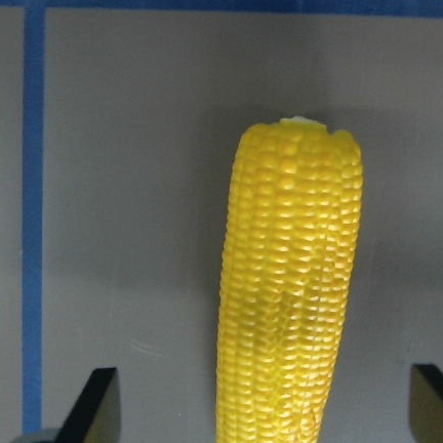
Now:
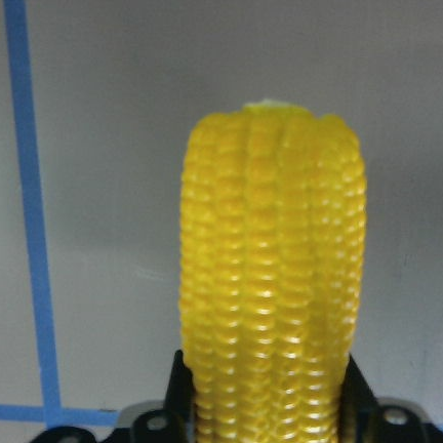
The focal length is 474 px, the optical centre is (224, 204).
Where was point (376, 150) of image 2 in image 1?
[380, 233]
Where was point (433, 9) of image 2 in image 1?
[437, 102]
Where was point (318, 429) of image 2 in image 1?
out of view
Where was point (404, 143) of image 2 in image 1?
[408, 228]
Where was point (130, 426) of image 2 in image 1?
on the gripper
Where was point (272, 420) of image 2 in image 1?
out of view
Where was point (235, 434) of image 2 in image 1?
out of view
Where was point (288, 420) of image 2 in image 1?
out of view
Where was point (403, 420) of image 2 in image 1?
on the gripper
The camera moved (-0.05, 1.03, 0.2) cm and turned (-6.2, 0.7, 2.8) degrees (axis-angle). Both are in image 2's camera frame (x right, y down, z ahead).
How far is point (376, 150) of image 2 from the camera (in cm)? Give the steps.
Same point in image 1: (380, 233)
Lens distortion: small
Corrected for the turn = (380, 233) rotated by (6.2, -0.7, -2.8) degrees = (374, 174)
Disparity in y = 174 - 150 = 24 px
Pixels from centre = 174 - 204 = -30 px
Depth = (focal length · move down - pixels from centre · move ahead) / disparity = (474 · 1.03 - (-30) · 0.2) / 24 = (488.22 - (-6)) / 24 = 494.22 / 24 = 20.6 cm
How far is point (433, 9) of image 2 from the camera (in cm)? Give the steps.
Same point in image 1: (437, 102)
Lens distortion: small
Corrected for the turn = (437, 102) rotated by (6.2, -0.7, -2.8) degrees = (430, 37)
Disparity in y = 37 - 9 = 28 px
Pixels from centre = 37 - 204 = -167 px
Depth = (focal length · move down - pixels from centre · move ahead) / disparity = (474 · 1.03 - (-167) · 0.2) / 28 = (488.22 - (-33.4)) / 28 = 521.62 / 28 = 18.6 cm
